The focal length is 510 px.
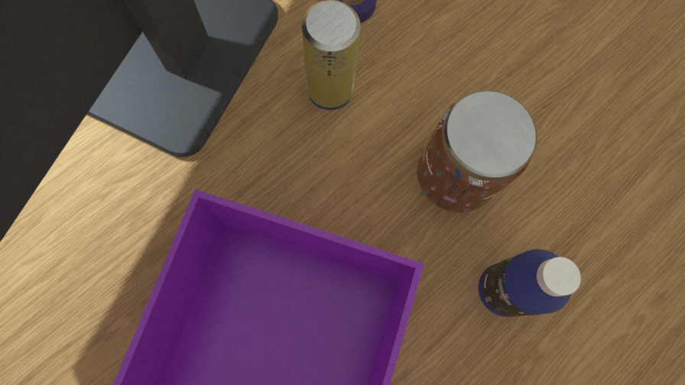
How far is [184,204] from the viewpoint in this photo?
1.798ft

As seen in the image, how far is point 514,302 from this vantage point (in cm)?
44.8

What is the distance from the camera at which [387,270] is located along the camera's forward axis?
48.1 cm

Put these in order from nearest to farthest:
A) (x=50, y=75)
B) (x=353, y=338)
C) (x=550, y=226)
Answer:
(x=50, y=75), (x=353, y=338), (x=550, y=226)

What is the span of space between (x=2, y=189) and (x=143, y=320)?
6.37 inches

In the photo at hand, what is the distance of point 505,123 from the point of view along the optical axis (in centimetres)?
44.8

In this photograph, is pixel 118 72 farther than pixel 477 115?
Yes

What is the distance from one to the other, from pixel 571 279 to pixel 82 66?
446 mm

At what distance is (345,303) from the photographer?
1.716 ft

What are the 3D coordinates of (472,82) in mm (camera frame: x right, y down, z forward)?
(152, -128, 597)

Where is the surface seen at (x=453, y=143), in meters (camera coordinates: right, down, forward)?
(0.096, -0.042, 0.441)

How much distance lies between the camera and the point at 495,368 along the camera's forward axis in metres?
0.514

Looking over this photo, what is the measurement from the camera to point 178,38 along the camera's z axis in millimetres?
522

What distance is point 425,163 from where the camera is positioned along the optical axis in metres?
0.514

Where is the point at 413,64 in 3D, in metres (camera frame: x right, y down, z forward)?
(0.084, -0.150, 0.600)

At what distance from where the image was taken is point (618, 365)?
20.40 inches

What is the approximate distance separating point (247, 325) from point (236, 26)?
33.7cm

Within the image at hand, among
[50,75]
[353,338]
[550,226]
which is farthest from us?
[550,226]

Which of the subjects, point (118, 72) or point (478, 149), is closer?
point (478, 149)

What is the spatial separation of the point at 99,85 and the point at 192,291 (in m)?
0.213

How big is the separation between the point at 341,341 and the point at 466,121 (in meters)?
0.247

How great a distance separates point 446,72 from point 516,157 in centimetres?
19.5
